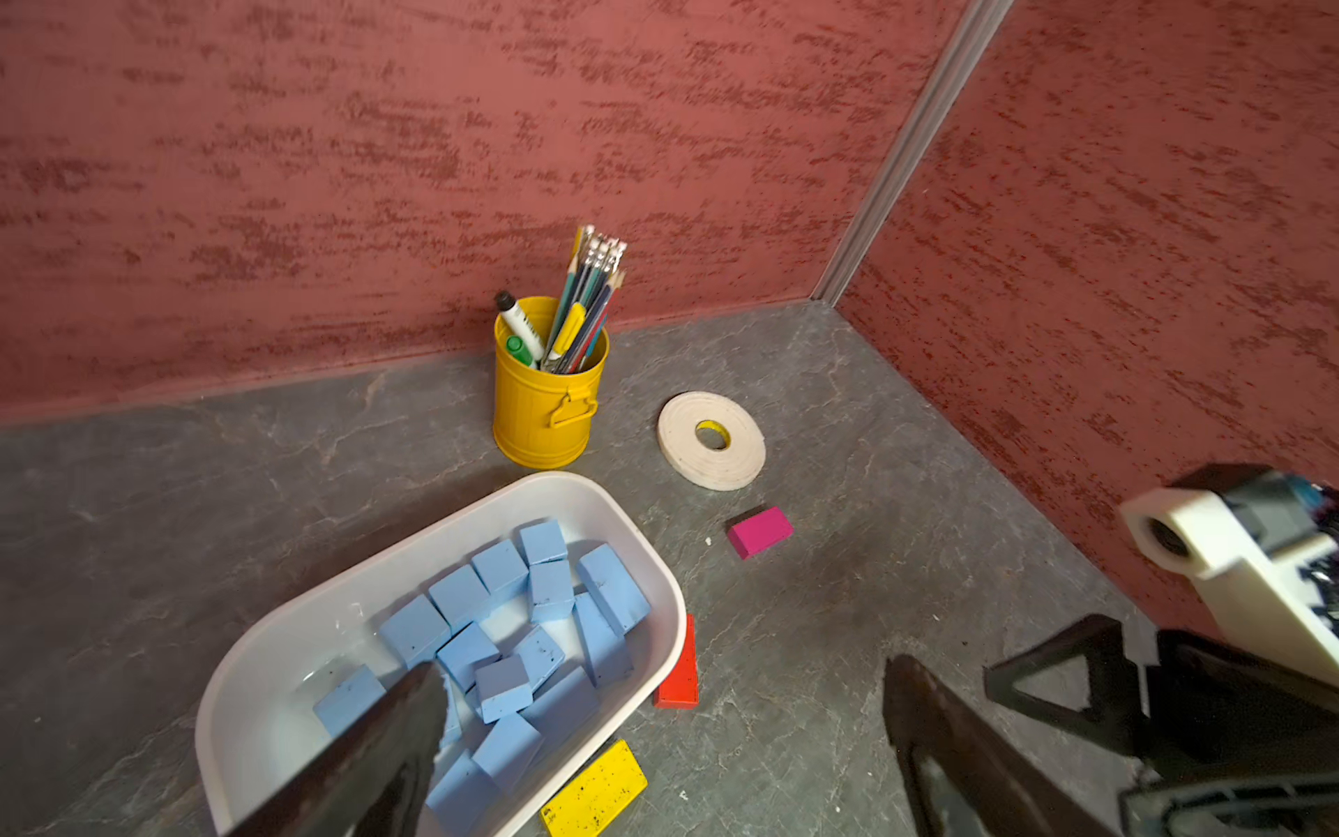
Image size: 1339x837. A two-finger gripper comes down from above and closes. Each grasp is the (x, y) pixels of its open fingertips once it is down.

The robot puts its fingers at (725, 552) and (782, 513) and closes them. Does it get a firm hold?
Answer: Yes

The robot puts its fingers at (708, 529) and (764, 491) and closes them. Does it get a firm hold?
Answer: No

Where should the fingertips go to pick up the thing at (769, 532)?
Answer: [[743, 513], [775, 559]]

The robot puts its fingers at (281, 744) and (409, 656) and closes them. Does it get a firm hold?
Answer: No

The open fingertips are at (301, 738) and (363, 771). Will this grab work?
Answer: No

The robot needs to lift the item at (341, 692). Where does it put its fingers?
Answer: [[327, 688], [385, 719]]

